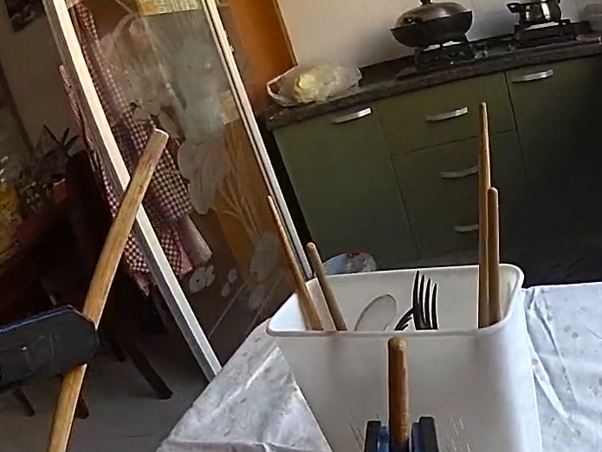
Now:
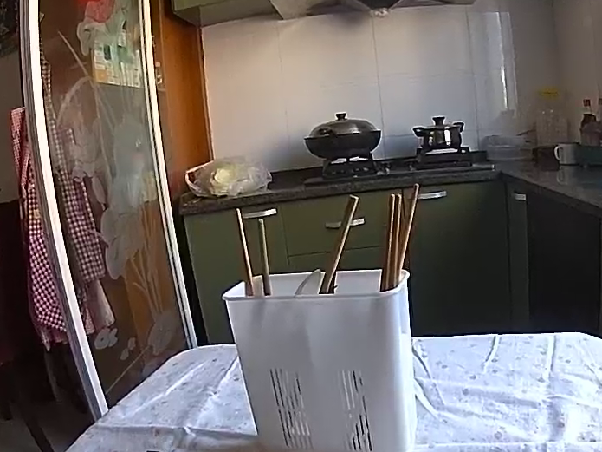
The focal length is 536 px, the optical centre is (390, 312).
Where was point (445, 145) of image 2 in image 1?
[544, 19]
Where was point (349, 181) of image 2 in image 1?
[445, 69]
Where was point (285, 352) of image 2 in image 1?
[359, 395]
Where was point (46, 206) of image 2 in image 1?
[109, 159]
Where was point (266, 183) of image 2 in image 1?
[356, 81]
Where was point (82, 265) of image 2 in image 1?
[167, 205]
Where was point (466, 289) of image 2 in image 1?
[585, 172]
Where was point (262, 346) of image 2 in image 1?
[338, 390]
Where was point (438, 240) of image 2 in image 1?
[549, 121]
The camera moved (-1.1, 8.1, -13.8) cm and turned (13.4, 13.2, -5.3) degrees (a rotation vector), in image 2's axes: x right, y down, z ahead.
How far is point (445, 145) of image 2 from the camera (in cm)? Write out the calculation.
Match in image 1: (544, 19)
Lens distortion: too large to triangulate
Depth: about 220.3 cm
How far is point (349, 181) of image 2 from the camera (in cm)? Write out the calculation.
Match in image 1: (445, 69)
Lens distortion: too large to triangulate
Depth: about 201.6 cm
